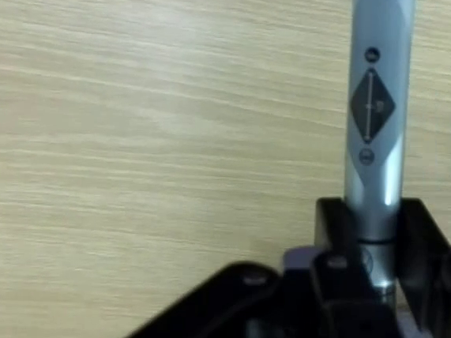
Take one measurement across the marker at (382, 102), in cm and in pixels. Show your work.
Physical size ≈ 1.6 cm
Opposite edges: (348, 101), (406, 104)
Apparent size = √((406 - 348)² + (104 - 101)²) = 58 px
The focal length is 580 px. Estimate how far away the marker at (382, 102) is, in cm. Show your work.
Depth = focal length · physical size / apparent size = 580 · 1.6 / 58 = 16.0 cm
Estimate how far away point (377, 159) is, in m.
0.157
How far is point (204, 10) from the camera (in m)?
0.432
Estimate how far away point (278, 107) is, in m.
0.446
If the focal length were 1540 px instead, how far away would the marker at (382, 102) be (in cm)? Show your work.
Depth = focal length · physical size / apparent size = 1540 · 1.6 / 58 = 42.5 cm
